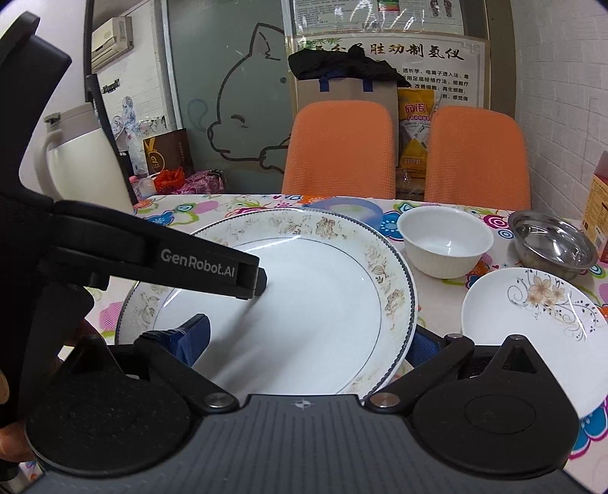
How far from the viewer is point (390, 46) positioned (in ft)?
3.197

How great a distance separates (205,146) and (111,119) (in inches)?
39.14

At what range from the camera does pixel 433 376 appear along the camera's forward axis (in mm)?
65

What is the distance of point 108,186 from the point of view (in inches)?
13.47

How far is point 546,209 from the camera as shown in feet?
2.424

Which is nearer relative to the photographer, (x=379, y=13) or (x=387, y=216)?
(x=387, y=216)

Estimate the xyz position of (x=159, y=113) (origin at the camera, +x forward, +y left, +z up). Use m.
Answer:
(1.522, 0.957, 0.889)

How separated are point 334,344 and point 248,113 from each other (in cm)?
151.6

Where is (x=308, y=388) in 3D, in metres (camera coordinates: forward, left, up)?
(0.116, -0.001, -0.062)

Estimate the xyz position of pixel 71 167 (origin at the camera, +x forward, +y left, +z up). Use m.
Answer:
(0.281, 0.325, 0.114)

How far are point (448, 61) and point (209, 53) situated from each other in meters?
1.221

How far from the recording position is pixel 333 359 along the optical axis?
12.5 cm

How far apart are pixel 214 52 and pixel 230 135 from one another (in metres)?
0.511

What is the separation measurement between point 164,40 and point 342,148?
141.8 cm

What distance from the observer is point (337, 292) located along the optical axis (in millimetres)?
156

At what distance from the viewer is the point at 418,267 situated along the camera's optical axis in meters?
0.292

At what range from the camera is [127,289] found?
318 mm

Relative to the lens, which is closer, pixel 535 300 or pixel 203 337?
pixel 203 337

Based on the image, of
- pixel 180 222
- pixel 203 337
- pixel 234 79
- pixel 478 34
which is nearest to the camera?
pixel 203 337

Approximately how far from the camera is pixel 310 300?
156mm

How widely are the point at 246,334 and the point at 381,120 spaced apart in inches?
31.58

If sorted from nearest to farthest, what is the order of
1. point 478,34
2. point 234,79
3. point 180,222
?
point 180,222, point 478,34, point 234,79

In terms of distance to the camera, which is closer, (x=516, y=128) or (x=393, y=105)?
(x=516, y=128)
